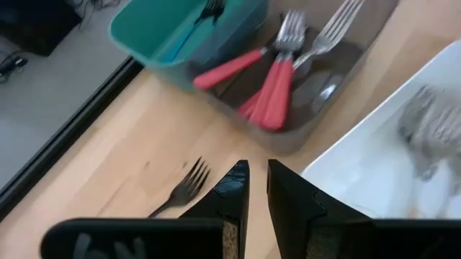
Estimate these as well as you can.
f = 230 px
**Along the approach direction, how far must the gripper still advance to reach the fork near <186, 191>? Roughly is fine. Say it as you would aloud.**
one hundred thirty-five millimetres

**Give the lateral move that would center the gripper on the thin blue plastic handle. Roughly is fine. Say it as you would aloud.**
ninety-eight millimetres to the left

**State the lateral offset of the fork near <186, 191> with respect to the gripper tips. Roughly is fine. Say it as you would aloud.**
sixty-four millimetres to the left

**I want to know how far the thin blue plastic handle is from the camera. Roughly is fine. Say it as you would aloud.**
three hundred sixty-six millimetres

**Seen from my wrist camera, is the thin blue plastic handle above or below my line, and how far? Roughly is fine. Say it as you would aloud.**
fifty-five millimetres up

